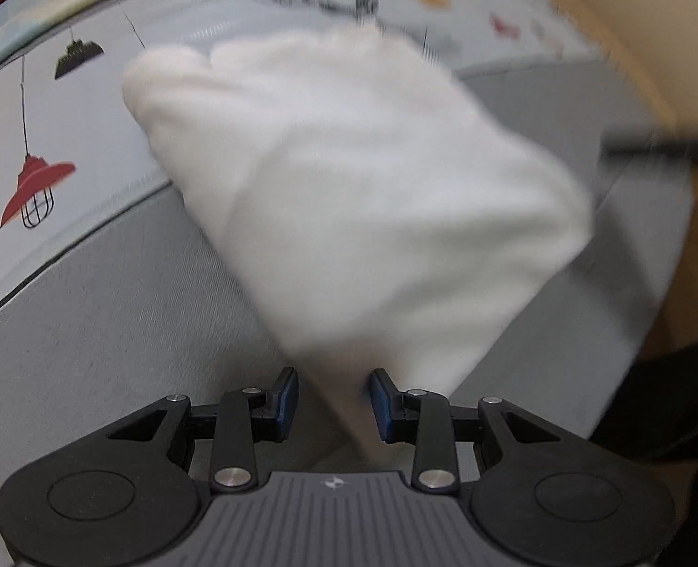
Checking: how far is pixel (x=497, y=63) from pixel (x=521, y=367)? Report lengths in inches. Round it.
About 14 in.

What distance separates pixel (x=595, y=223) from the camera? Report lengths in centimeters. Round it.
The camera is 29 cm from pixel (x=595, y=223).

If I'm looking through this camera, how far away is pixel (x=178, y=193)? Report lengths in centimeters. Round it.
It's 20 cm away.

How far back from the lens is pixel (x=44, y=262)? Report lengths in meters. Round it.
It's 0.16 m away.

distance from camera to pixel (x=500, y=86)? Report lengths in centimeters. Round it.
Close to 32 cm.

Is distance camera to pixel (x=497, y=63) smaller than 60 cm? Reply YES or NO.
YES.

